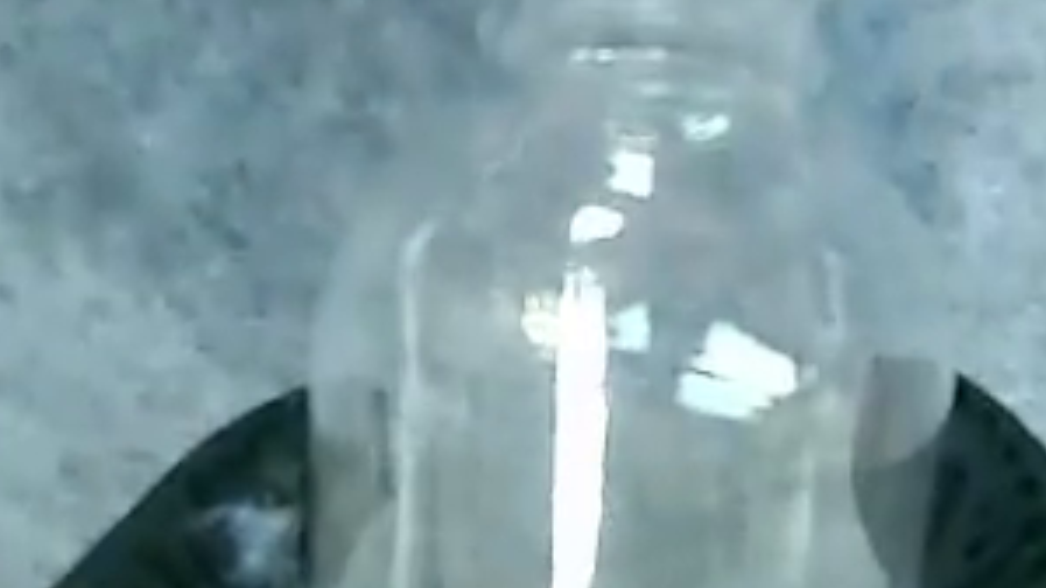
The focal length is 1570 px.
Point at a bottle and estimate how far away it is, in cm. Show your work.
Location: (631, 390)
Edges: (312, 401), (942, 419)
Size in pixels = √((942 - 312)² + (419 - 401)²) = 630 px
Physical size ≈ 4.6 cm
Depth = focal length · physical size / size in pixels = 1570 · 4.6 / 630 = 11.5 cm
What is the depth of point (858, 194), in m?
0.114
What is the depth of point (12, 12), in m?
0.115
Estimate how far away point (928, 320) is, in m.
0.122
